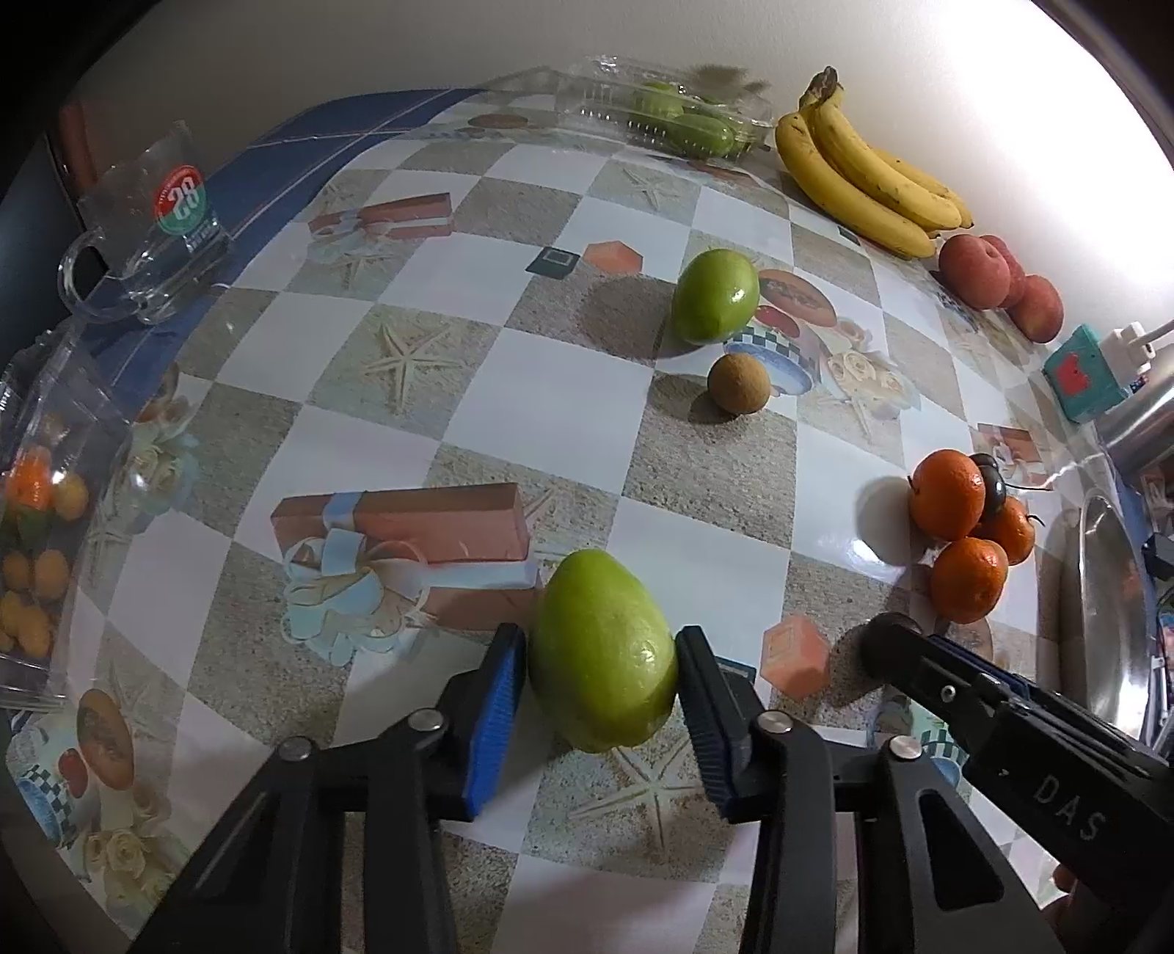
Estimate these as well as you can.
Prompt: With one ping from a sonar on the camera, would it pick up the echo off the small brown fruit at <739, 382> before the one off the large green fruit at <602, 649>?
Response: no

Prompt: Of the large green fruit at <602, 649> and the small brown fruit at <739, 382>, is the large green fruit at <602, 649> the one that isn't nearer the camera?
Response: no

